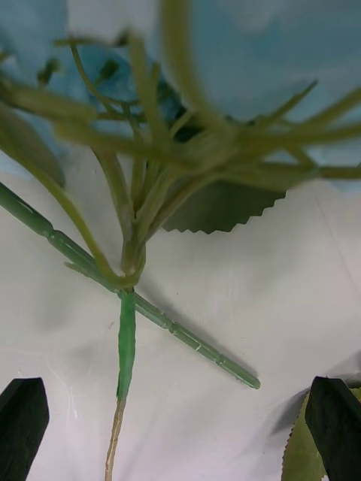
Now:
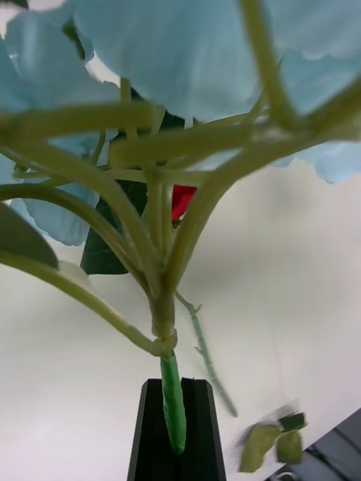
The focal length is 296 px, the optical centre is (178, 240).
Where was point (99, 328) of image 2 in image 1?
out of view
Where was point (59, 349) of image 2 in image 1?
out of view
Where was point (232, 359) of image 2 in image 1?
[213, 273]
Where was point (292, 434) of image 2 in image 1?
out of view
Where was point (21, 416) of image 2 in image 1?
out of view
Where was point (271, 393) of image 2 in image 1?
[337, 325]
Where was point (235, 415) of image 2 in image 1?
[255, 383]
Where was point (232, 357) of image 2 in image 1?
[210, 268]
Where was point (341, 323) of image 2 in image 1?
out of view
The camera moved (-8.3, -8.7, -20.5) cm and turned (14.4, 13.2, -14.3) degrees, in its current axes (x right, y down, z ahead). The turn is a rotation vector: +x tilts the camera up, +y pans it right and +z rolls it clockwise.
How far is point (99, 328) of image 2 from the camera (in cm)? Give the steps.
In image 1: out of view, so can't triangulate
Depth by eye ≈ 26.9 cm
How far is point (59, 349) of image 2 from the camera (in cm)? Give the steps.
In image 1: out of view, so can't triangulate
Depth by eye ≈ 25.8 cm
